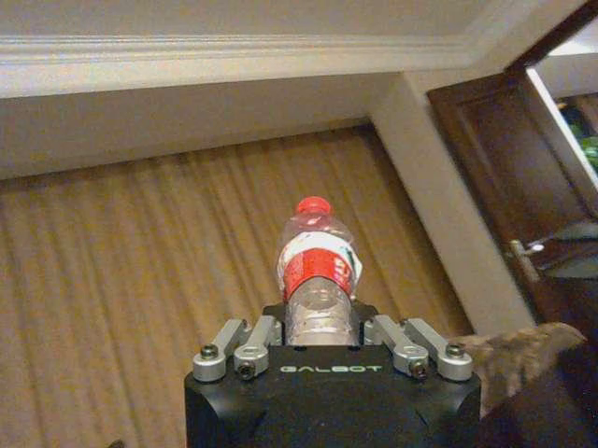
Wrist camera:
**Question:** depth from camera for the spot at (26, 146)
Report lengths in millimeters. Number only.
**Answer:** 1755

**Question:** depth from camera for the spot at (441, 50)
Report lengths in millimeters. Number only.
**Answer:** 2631

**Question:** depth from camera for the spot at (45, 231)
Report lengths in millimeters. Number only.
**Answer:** 2009

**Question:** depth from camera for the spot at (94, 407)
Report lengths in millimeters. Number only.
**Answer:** 1835

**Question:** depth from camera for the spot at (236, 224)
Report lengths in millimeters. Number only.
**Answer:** 2467

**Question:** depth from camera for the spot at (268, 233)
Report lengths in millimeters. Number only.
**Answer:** 2536

